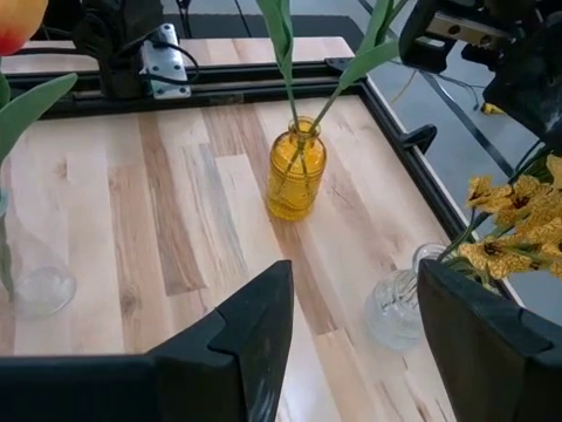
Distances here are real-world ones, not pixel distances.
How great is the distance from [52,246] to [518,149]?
2352mm

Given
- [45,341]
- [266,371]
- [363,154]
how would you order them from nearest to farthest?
[266,371], [45,341], [363,154]

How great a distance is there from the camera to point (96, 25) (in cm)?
46.8

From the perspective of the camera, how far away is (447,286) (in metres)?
0.081

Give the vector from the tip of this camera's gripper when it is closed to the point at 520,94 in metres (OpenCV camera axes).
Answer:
(0.116, -0.087, 0.096)

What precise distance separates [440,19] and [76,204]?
435 mm

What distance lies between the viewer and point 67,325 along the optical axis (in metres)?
0.384

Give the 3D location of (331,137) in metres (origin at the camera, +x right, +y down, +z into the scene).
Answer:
(0.082, -0.116, 0.593)

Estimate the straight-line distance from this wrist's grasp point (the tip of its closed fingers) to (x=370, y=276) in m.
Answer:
0.357

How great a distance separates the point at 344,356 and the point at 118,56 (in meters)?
0.458

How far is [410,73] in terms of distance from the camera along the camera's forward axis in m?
2.407

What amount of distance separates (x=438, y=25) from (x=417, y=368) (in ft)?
1.098

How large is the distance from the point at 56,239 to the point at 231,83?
343 mm

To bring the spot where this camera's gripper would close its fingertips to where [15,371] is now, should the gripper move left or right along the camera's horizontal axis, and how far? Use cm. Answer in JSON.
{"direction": "left", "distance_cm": 4.7}

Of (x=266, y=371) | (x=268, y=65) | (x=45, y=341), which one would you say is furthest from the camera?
(x=268, y=65)

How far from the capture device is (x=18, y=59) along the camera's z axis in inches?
23.39

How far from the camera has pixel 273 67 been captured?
65.1 centimetres

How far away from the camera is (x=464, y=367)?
74mm

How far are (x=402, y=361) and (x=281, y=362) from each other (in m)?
0.352

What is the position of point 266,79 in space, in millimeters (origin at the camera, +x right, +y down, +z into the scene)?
(-22, -222, 642)

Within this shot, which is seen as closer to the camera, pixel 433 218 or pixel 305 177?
pixel 305 177

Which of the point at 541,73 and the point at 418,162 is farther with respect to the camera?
the point at 418,162

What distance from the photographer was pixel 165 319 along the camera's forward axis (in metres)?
0.396

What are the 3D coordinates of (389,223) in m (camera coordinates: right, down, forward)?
(0.148, 0.017, 0.500)

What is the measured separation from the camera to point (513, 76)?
20.2cm

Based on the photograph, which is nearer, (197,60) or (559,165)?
(559,165)

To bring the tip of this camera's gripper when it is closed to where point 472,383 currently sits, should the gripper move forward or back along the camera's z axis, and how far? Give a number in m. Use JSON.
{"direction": "back", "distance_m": 0.037}
